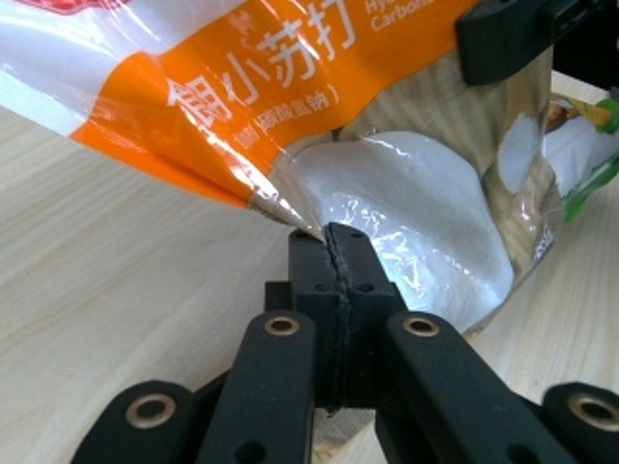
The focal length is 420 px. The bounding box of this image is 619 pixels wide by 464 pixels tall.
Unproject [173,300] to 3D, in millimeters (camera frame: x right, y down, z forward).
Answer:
(-56, 28, 170)

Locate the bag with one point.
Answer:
(265, 87)

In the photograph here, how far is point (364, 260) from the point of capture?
0.092 metres

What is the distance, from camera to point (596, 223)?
0.803 feet

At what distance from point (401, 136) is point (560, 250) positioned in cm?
15.0

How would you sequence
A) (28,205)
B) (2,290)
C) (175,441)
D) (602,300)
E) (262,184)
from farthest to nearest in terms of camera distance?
1. (602,300)
2. (28,205)
3. (2,290)
4. (262,184)
5. (175,441)

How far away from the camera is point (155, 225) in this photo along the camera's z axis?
19.3cm

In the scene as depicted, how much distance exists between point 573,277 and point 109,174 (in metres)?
0.239

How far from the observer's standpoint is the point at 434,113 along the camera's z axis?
12.6cm

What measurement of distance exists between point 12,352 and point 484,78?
183 mm

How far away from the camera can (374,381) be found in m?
0.081

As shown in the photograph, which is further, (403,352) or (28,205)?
(28,205)

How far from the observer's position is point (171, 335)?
6.33 inches

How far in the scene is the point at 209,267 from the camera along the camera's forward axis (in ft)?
0.602

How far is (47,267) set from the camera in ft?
0.557

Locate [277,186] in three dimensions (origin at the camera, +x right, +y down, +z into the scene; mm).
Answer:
(-7, -10, 91)

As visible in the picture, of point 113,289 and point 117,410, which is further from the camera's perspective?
point 113,289
